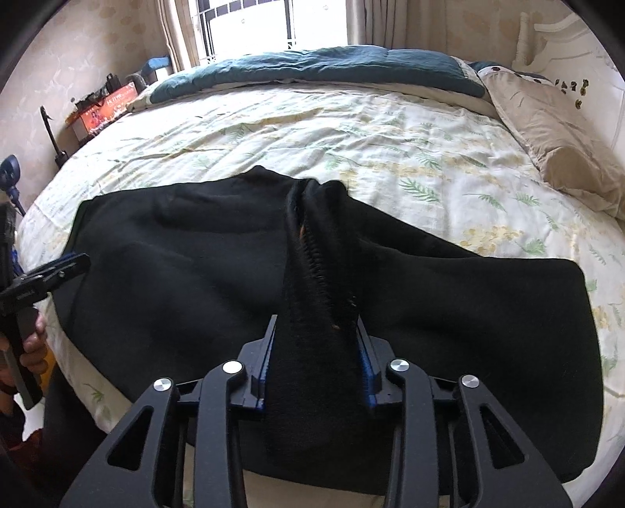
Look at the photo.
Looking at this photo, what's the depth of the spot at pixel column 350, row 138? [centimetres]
Around 31.6 centimetres

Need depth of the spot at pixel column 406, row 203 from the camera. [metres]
Around 0.218 metres

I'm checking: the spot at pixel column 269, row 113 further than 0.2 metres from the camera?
Yes

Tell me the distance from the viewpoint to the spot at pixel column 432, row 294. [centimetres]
Around 13.9 centimetres

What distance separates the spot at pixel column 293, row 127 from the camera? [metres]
Around 0.360 metres

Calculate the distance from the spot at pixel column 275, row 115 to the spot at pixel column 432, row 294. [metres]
Around 0.405 metres

